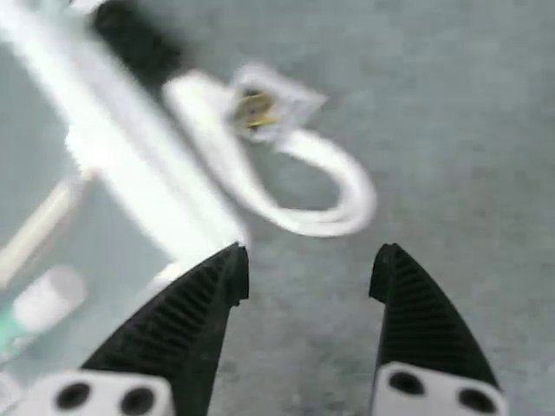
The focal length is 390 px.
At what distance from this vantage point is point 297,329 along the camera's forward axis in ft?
0.641

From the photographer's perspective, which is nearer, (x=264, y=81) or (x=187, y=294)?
(x=187, y=294)

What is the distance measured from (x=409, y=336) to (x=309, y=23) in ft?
0.380

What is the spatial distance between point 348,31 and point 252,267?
10.7 centimetres

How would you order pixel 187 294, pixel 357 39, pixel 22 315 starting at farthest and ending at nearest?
pixel 22 315
pixel 357 39
pixel 187 294

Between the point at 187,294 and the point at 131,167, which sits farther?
the point at 131,167

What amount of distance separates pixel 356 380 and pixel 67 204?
0.165 m

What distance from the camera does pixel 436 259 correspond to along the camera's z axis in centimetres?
18.7

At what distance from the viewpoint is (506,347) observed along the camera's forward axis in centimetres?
20.6

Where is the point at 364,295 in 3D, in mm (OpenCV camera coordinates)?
(45, 45, 191)

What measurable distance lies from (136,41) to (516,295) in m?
0.207

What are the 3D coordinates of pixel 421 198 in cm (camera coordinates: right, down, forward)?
(6.6, -0.2, 17.6)

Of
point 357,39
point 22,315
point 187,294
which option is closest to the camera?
point 187,294

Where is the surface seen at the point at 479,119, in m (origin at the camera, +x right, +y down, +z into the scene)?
(0.086, -0.035, 0.165)

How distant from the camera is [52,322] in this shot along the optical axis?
18.5cm

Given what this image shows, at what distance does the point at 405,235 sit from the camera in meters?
0.181

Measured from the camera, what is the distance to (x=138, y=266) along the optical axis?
17.8 centimetres

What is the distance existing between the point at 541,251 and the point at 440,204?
5.9cm

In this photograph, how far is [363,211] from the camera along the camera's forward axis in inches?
6.94

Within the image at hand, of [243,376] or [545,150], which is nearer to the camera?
[545,150]

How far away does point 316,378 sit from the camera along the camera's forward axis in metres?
0.206

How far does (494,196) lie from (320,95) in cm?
9.2

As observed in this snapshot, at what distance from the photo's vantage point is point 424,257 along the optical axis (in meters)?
0.186
